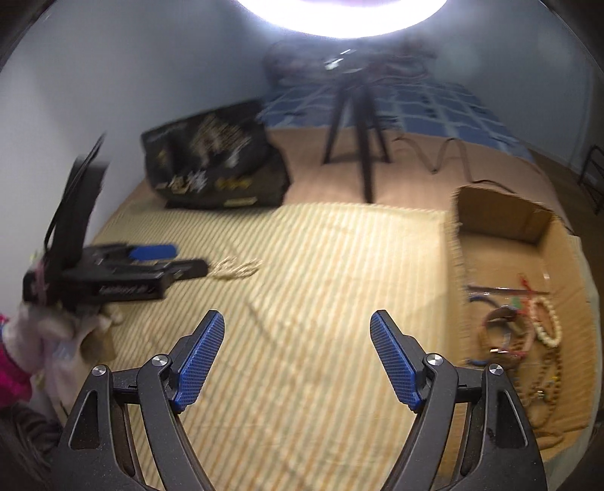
- Work out how far pixel (256, 301) is from the camera's viewpoint.
[A] 13.9 inches
[B] 9.1 inches
[C] 21.4 inches
- B
- Quick one: pixel (164, 337) nearer the lens than pixel (281, 132)?
[A] Yes
[B] No
- A
- From the camera's point of view, which is nearer: pixel (258, 215) or pixel (480, 322)?
[A] pixel (258, 215)
[B] pixel (480, 322)
- B
- Find the depth of pixel (271, 308).
[A] 6.0 inches
[B] 8.8 inches
- B
- Give me the depth of pixel (485, 348).
[A] 1.4 inches
[B] 5.6 inches
[C] 0.7 inches
[D] 2.8 inches
- B
- What's the spatial distance between pixel (164, 337) and pixel (485, 348)?
[A] 12.9 inches
[B] 32.5 inches
[C] 20.5 inches
- A
